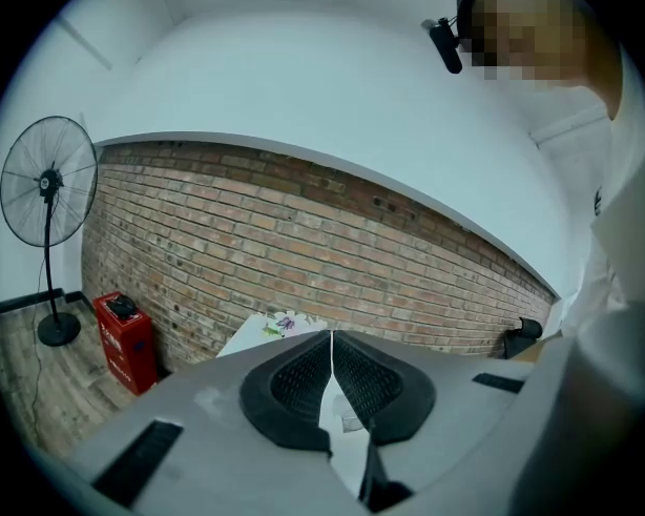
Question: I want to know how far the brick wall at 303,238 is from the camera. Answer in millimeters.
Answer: 643 millimeters, roughly.

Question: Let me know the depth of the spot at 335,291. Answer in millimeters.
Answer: Around 667 millimeters.

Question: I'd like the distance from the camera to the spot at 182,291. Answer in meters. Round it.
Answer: Around 0.62 meters.

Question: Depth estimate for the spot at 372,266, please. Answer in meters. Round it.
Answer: The depth is 0.67 meters.

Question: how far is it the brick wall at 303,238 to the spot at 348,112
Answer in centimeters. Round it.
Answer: 53 centimeters or so.

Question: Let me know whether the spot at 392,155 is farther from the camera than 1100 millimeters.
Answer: No.

